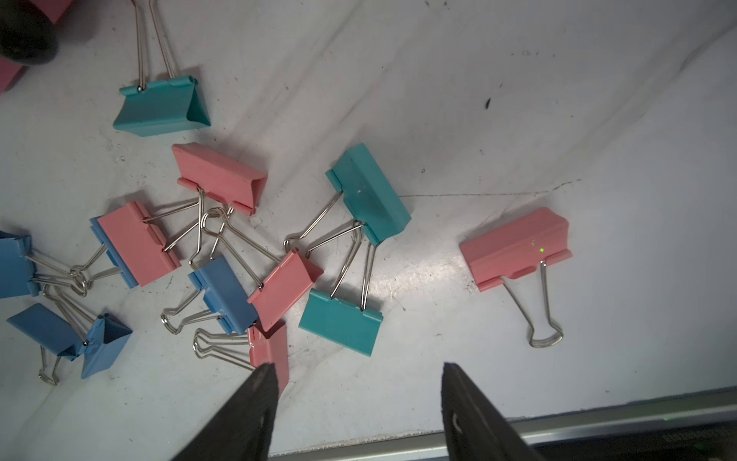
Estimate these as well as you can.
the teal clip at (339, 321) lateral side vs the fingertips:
left
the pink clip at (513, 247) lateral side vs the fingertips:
right
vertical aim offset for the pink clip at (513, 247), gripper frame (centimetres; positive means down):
-1.9
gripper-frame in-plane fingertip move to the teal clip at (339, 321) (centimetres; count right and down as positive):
[-1.4, 3.4]
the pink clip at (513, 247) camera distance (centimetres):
13.7
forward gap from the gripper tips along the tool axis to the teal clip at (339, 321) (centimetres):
6.0
